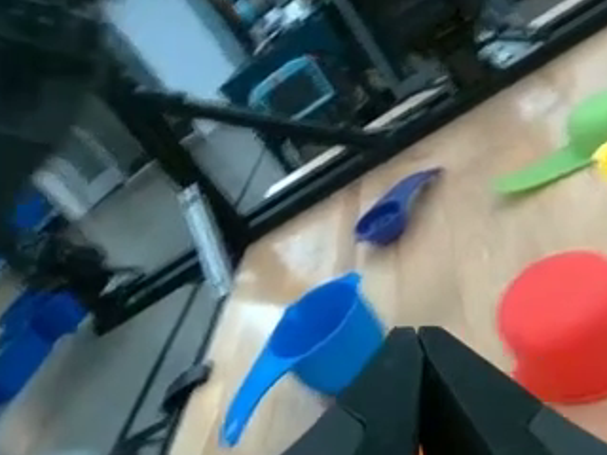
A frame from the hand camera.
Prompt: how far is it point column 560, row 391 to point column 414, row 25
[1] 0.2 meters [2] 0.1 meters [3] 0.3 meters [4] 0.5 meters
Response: 4

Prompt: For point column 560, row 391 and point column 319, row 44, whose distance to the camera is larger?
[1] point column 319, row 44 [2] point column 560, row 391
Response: 1

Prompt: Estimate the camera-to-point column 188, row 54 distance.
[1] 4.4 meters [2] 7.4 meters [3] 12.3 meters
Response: 1

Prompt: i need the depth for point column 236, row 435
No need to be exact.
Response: 0.4 meters.

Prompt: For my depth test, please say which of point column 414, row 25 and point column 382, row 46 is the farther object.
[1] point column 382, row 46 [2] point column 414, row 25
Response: 1

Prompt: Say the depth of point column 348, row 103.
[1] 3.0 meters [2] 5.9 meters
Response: 1

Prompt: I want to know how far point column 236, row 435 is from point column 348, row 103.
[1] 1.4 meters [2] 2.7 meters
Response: 2

